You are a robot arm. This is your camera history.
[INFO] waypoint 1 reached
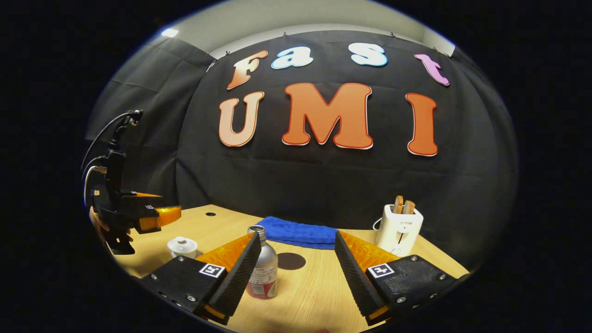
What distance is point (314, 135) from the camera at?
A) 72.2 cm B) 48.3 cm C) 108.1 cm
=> B
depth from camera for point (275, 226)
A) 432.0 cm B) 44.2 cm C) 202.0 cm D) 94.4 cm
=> B
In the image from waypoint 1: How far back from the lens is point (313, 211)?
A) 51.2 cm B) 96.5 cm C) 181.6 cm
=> A
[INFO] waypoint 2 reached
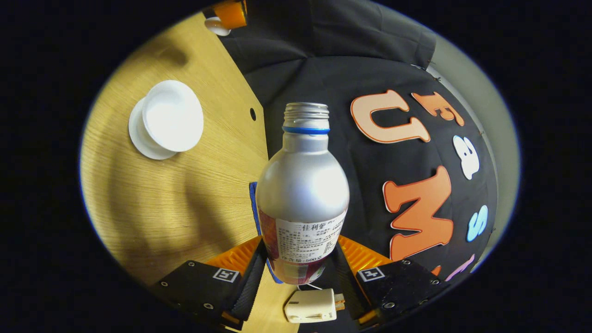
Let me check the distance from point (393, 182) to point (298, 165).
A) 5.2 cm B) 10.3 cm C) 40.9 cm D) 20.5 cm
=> C
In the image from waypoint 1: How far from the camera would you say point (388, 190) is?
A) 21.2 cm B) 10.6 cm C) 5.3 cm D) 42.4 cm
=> D
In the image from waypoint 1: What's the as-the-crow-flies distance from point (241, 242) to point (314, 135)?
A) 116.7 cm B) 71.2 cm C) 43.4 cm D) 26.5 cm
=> C
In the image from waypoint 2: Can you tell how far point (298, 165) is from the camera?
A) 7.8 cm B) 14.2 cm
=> A
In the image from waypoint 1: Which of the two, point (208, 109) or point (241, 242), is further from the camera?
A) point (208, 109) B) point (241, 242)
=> A
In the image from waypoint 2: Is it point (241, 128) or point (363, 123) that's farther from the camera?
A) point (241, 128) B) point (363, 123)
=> B
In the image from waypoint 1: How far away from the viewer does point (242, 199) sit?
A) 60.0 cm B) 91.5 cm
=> A
